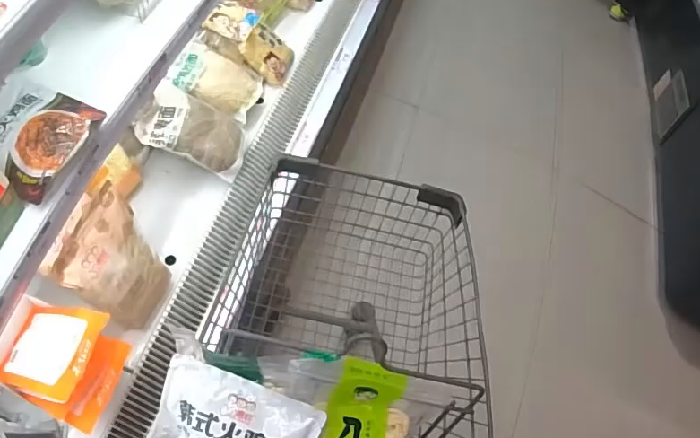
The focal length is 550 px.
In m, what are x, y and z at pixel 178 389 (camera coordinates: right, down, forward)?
(-0.204, 0.202, 0.615)

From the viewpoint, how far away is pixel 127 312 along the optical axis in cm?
95.2

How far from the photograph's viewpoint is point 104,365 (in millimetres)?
807

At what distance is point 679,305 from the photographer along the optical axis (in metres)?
2.793

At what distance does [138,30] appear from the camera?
94.1 centimetres

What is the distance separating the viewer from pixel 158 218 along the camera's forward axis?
1.146 m

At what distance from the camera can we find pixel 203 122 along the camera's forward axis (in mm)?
1160

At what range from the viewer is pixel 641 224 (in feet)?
6.783

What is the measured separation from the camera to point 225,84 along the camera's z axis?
123.6 centimetres

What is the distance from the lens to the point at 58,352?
30.46 inches
